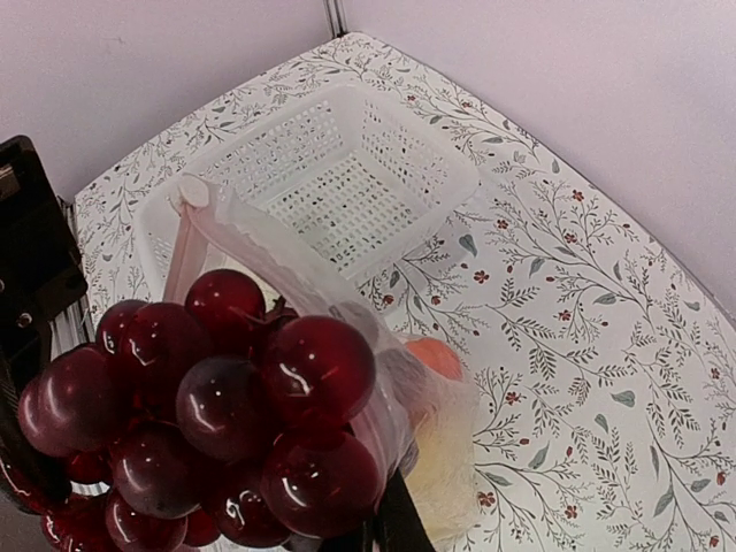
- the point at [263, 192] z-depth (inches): 20.5
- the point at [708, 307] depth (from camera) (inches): 14.7
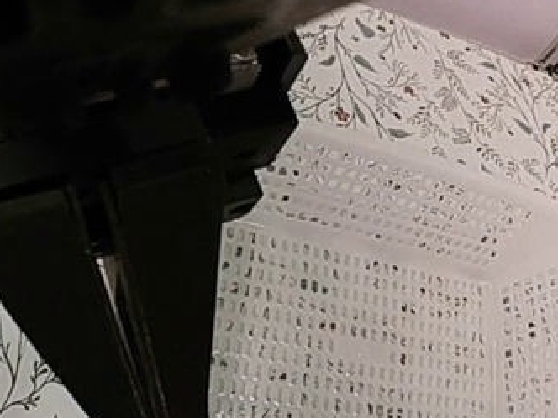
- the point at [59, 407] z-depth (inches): 14.4
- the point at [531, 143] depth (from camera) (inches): 26.3
